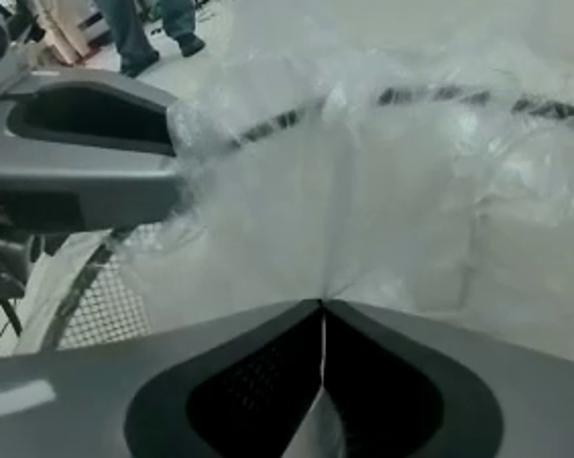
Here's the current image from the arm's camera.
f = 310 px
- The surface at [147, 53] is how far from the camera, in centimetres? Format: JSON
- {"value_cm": 134.3}
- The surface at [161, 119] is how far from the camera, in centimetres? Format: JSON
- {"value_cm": 14.1}
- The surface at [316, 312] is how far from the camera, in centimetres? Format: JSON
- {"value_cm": 9.0}
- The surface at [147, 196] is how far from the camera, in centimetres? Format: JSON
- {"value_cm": 11.3}
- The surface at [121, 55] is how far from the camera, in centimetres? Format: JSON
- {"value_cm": 127.6}
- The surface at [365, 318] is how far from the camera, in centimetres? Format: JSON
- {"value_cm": 8.0}
